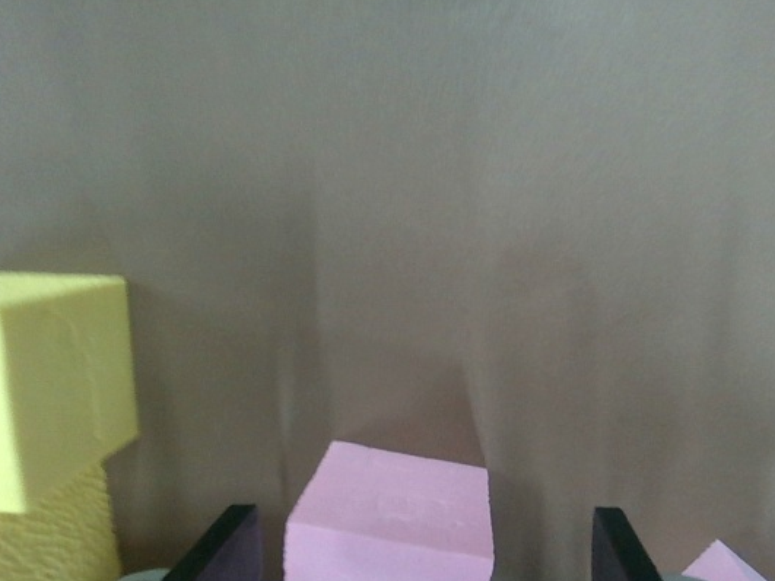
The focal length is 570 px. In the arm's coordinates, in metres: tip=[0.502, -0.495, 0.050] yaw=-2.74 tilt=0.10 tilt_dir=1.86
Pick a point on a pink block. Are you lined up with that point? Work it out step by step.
Pink block: pixel (390, 530)
Spot straight below the gripper: (425, 539)
Offset right in the picture ≈ -0.010 m
Offset up in the picture ≈ 0.005 m
Picture right, in the arm's axes = (cos(yaw), sin(yaw)) = (cos(-2.74), sin(-2.74)) = (-0.920, -0.391)
Picture up, in the arm's axes = (-sin(yaw), cos(yaw)) = (0.391, -0.920)
Move = offset right × picture right + offset up × picture up = -0.010 × (-0.920, -0.391) + 0.005 × (0.391, -0.920) = (0.011, -0.001) m
Target = tip + move = (0.502, -0.495) + (0.011, -0.001) = (0.513, -0.496) m
Distance to move = √(0.011² + (-0.001)²) = 0.011 m
Lined up (within 0.02 m)? 0.011 < 0.02, so yes
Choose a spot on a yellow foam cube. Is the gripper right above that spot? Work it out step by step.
Yellow foam cube: pixel (63, 393)
Spot straight below the gripper: (425, 539)
Offset right in the picture ≈ -0.116 m
Offset up in the picture ≈ 0.039 m
Picture right, in the arm's axes = (cos(yaw), sin(yaw)) = (cos(-2.74), sin(-2.74)) = (-0.920, -0.391)
Picture up, in the arm's axes = (-sin(yaw), cos(yaw)) = (0.391, -0.920)
Move = offset right × picture right + offset up × picture up = -0.116 × (-0.920, -0.391) + 0.039 × (0.391, -0.920) = (0.122, 0.009) m
Target = tip + move = (0.502, -0.495) + (0.122, 0.009) = (0.624, -0.486) m
Distance to move = √(0.122² + 0.009²) = 0.122 m
Lined up (within 0.02 m)? 0.122 ≥ 0.02, so no
